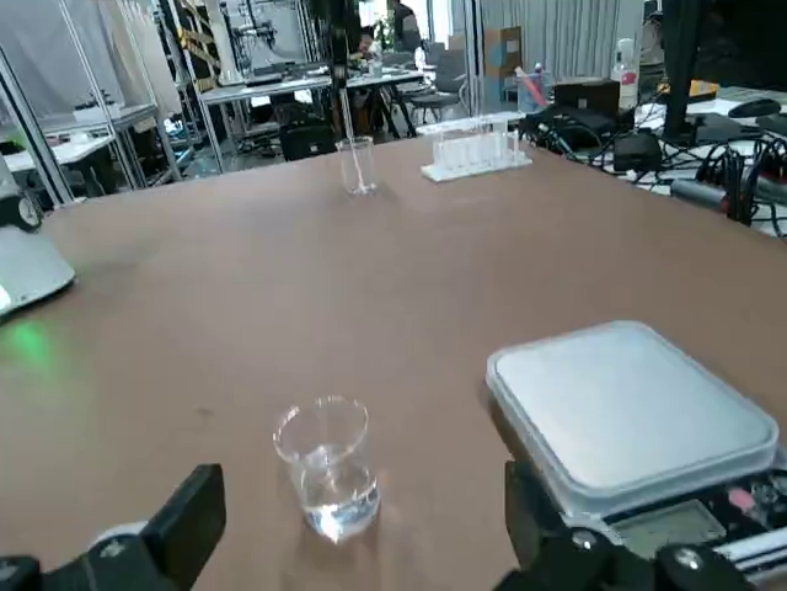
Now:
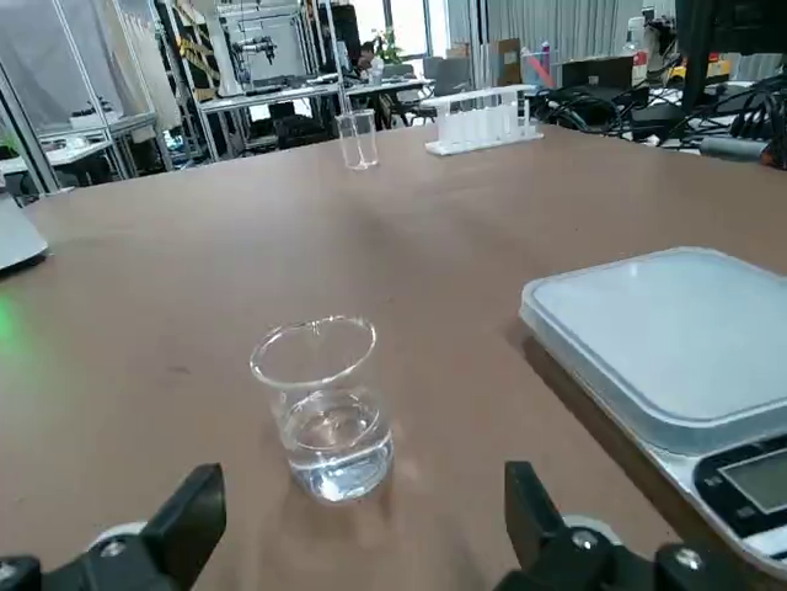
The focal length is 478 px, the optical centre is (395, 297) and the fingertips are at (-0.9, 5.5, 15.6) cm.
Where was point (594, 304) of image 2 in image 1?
[543, 379]
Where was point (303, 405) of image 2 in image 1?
[311, 461]
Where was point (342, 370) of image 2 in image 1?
[343, 447]
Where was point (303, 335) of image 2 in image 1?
[312, 410]
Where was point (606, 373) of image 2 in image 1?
[540, 446]
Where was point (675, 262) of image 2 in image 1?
[614, 338]
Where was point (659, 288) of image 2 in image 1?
[597, 365]
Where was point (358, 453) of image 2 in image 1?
[353, 499]
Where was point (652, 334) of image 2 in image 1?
[581, 411]
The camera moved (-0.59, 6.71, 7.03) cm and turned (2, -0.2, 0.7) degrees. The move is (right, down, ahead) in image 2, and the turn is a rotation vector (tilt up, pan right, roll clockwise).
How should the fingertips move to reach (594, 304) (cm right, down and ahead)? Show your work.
Same point in image 1: (543, 379)
Lens distortion: small
Without the rotation = (543, 379) rotated by (-2, 0.2, -0.7) degrees = (547, 395)
Shift in y = 395 - 304 = 91 px
Pixels from centre = 395 - 297 = 98 px
Depth = (focal length * move down - pixels from centre * move ahead) / shift = (478 * 6.71 - 98 * 7.03) / 91 = (3207.38 - 688.94) / 91 = 2518.44 / 91 = 27.7 cm
Right of the camera = (x - centre x) * depth / focal length = (594 - 395) * 27.7 / 478 = 11.5 cm
Down from the camera = (y - centre y) * depth / focal length = (304 - 297) * 27.7 / 478 = 0.4 cm
From the fingertips = (right, down, depth) - fingertips = (11.5, 0.4, 27.7) - (-0.9, 5.5, 15.6) = (12.4, -5.1, 12.1) cm
Between the fingers? no
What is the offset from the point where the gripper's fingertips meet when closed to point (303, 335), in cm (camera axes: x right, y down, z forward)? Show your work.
Same point in image 1: (312, 410)
Lens distortion: small
Without the rotation = (312, 410) rotated by (-2, 0.2, -0.7) degrees = (314, 429)
Shift in y = 429 - 335 = 94 px
Pixels from centre = 429 - 297 = 132 px
Depth = (focal length * move down - pixels from centre * move ahead) / shift = (478 * 6.71 - 132 * 7.03) / 94 = (3207.38 - 927.96) / 94 = 2279.42 / 94 = 24.2 cm
Right of the camera = (x - centre x) * depth / focal length = (303 - 395) * 24.2 / 478 = -4.7 cm
Down from the camera = (y - centre y) * depth / focal length = (335 - 297) * 24.2 / 478 = 1.9 cm
From the fingertips = (right, down, depth) - fingertips = (-4.7, 1.9, 24.2) - (-0.9, 5.5, 15.6) = (-3.8, -3.6, 8.6) cm
Between the fingers? no
